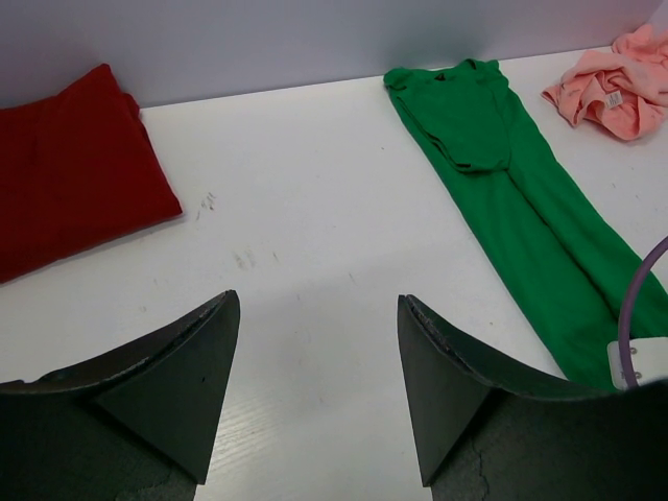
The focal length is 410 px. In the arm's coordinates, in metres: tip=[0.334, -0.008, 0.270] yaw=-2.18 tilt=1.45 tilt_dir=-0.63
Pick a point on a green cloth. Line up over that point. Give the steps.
Green cloth: pixel (565, 265)
Going straight down, the gripper lands at: (288, 427)
Error right in the image ≈ 0.322 m
Error up in the image ≈ 0.190 m
Image right, in the arm's axes = (cos(yaw), sin(yaw)) = (cos(-2.18), sin(-2.18)) = (-0.572, -0.820)
Image up, in the arm's axes = (-sin(yaw), cos(yaw)) = (0.820, -0.572)
Move = error right × image right + error up × image up = 0.322 × (-0.572, -0.820) + 0.190 × (0.820, -0.572) = (-0.028, -0.373) m
Target = tip + move = (0.334, -0.008) + (-0.028, -0.373) = (0.306, -0.381) m
Distance to move = √((-0.028)² + (-0.373)²) = 0.374 m
Lined up already (within 0.02 m)? 0.374 ≥ 0.02, so no
